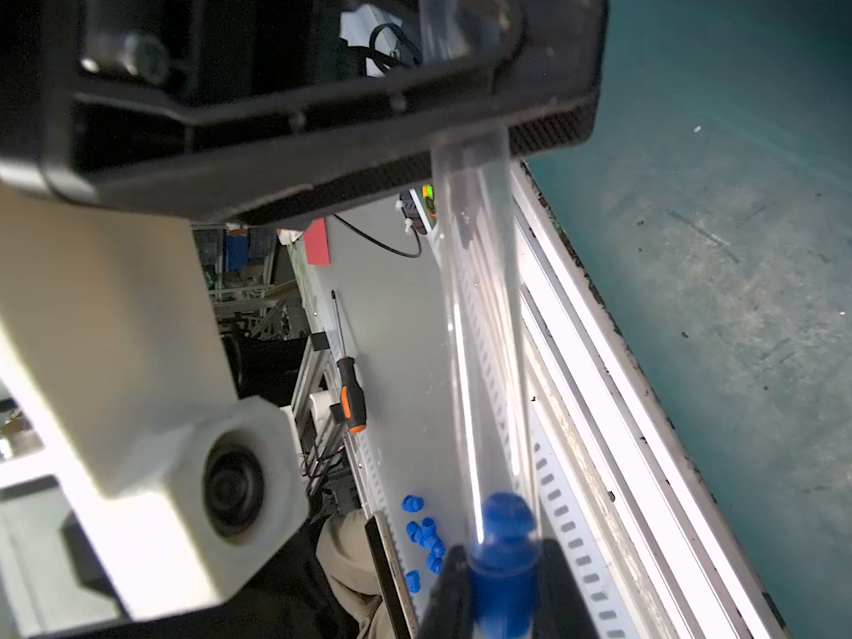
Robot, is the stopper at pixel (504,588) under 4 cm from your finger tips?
yes

